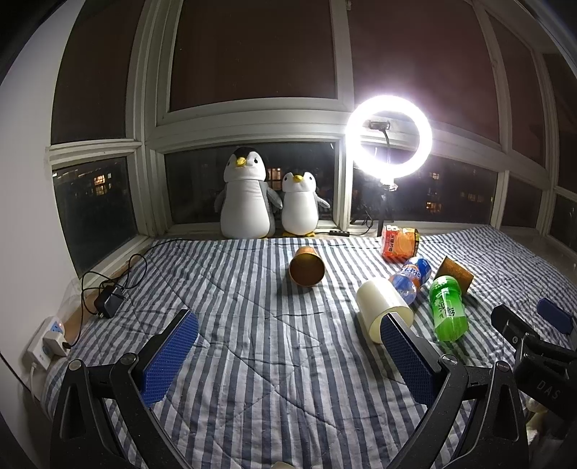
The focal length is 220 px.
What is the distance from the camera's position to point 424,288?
1.415ft

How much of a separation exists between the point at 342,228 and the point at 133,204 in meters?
0.804

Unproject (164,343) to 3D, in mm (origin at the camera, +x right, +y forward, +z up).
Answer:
(-52, 75, -41)

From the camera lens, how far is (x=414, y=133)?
2.060ft

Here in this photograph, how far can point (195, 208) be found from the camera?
0.818 metres

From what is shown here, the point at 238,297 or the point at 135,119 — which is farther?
the point at 135,119

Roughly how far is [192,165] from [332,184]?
531 mm

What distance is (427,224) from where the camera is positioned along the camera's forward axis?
0.819 metres

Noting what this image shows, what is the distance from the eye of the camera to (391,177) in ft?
2.103

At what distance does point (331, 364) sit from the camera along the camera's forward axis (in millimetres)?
279

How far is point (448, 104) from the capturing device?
23.94 inches

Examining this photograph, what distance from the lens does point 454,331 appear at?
0.878 ft

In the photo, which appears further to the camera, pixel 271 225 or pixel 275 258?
pixel 271 225

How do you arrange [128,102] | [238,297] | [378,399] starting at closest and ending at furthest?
[378,399]
[238,297]
[128,102]

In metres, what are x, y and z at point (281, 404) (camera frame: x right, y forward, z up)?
(-0.010, 0.223, -0.196)

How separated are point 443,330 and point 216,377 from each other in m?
0.354

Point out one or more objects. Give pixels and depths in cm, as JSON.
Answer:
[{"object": "orange paper cup", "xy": [307, 266], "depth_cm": 46.0}]

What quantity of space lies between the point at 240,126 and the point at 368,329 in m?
0.676
